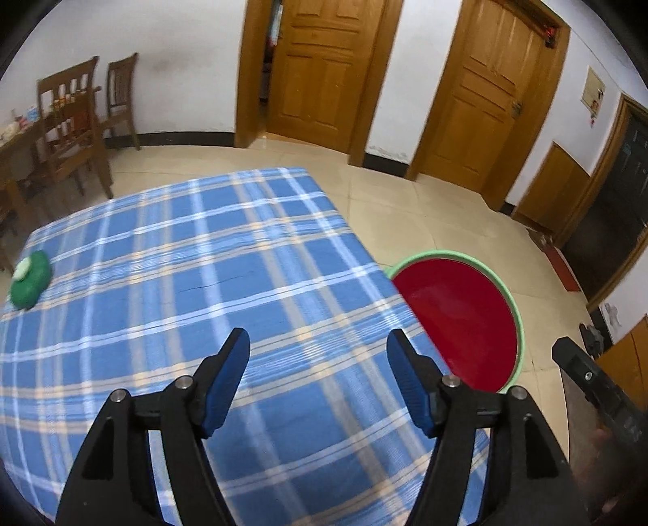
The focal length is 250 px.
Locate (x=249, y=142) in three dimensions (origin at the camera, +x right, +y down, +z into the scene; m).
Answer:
(-0.566, -0.988, 1.727)

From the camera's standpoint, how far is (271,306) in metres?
0.226

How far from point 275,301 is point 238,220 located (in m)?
0.130

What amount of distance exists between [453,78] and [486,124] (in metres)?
0.570

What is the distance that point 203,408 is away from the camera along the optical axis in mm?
63

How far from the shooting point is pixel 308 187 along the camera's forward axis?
0.375m

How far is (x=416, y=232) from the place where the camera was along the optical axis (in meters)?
1.313

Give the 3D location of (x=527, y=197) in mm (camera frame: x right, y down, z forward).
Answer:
(1857, -633, 1612)

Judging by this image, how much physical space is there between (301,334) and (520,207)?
8.068 ft

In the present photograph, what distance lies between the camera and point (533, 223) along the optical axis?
5.829ft

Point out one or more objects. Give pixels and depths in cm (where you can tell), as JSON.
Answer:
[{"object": "blue plaid tablecloth", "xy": [194, 275], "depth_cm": 23.4}, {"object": "white cap", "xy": [23, 268]}, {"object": "tiled floor", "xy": [446, 218], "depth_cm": 148.7}]

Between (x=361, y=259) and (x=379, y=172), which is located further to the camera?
(x=379, y=172)

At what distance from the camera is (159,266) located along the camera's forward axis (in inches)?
9.13

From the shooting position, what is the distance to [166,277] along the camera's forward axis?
22.5 cm

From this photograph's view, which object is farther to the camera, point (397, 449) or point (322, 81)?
point (322, 81)

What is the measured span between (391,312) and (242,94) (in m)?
1.819

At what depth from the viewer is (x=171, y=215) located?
11.34 inches

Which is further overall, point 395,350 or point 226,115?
point 226,115
